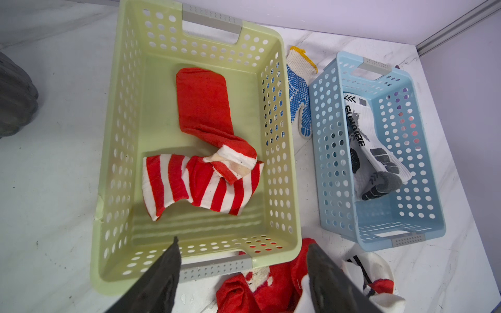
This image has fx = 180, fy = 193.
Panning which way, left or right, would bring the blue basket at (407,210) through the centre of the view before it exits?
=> right
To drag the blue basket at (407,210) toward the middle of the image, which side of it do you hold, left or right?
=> left
